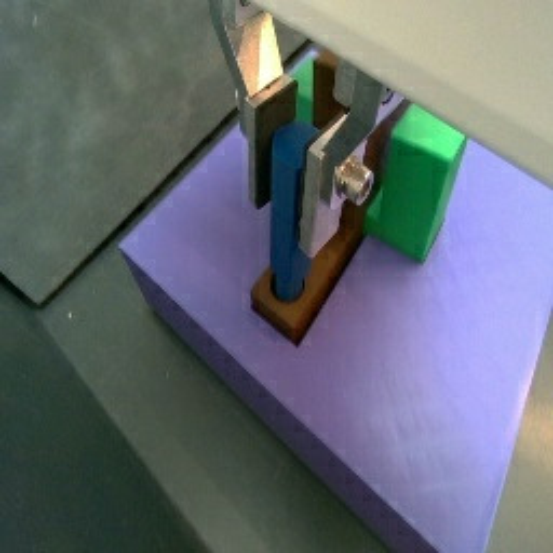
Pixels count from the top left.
Q1. am i right that pixel (x=294, y=530) is further from camera than pixel (x=452, y=35)
Return JSON.
A1. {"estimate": true}

Q2. Is the camera closer to pixel (x=452, y=141) than to pixel (x=275, y=467)? Return JSON.
A2. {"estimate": true}

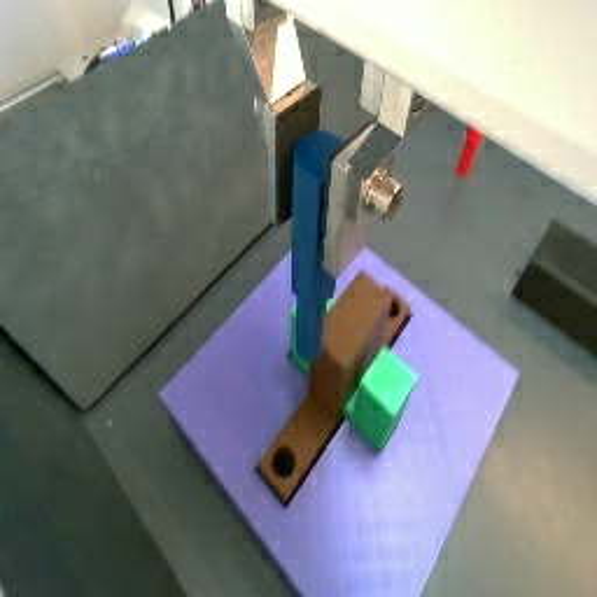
Q3. am i right that pixel (x=430, y=82) is further from camera than pixel (x=59, y=54)
Return JSON.
A3. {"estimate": false}

Q4. Is the camera closer to pixel (x=595, y=425) than to pixel (x=313, y=388)? Return JSON.
A4. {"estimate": false}

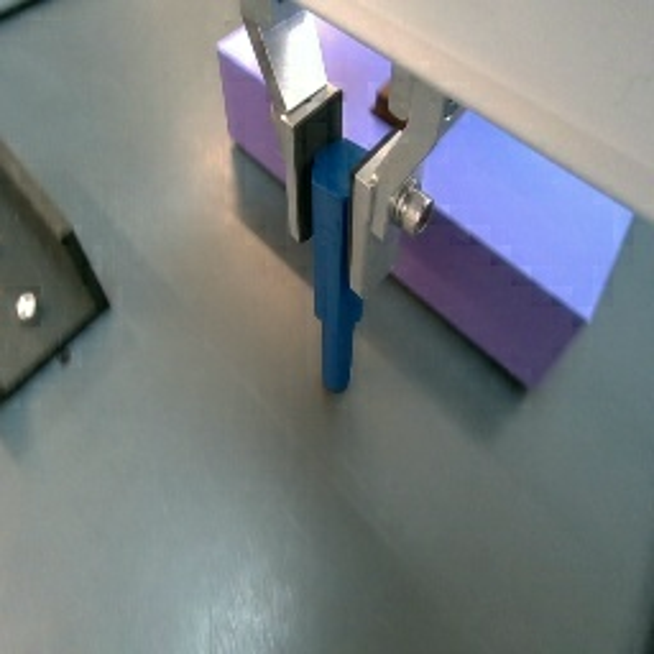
Q5. Is the camera closer to pixel (x=389, y=200) than to pixel (x=295, y=468)? Return JSON.
A5. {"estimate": true}

